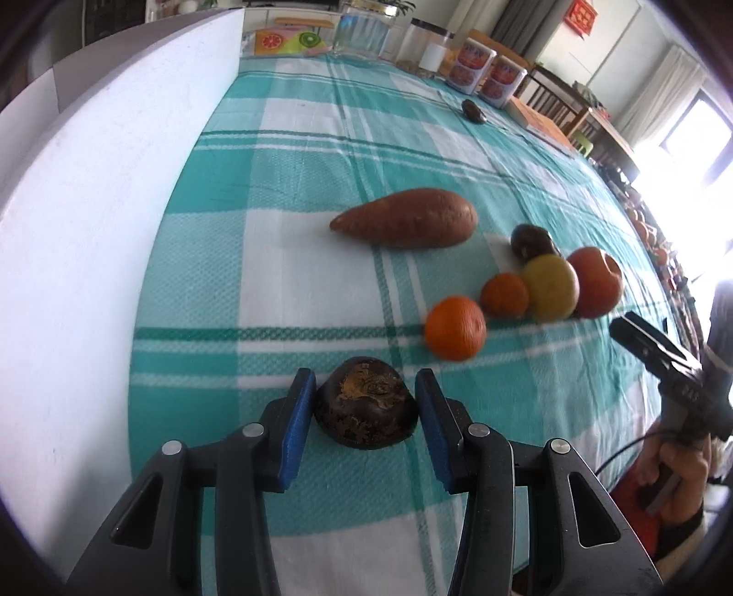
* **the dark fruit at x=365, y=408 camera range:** 0.096 m.
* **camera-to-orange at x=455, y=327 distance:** 0.136 m.
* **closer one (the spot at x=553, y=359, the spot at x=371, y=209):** The spot at x=371, y=209.
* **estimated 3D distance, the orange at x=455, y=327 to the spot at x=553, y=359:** 0.109 m.
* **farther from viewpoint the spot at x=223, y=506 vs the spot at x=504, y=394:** The spot at x=504, y=394.
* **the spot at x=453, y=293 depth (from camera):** 0.175 m.
